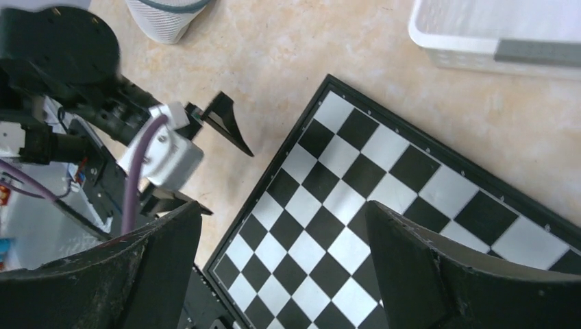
Question: sideways offset the checkerboard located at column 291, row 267 vs gripper
Answer: right 5 mm

